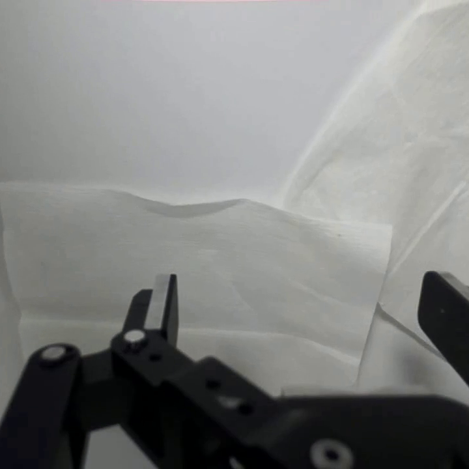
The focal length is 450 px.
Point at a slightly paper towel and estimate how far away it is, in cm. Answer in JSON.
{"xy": [281, 271], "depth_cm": 23.7}
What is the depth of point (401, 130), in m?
0.203
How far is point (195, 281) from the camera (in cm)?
24.3
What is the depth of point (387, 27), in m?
0.188
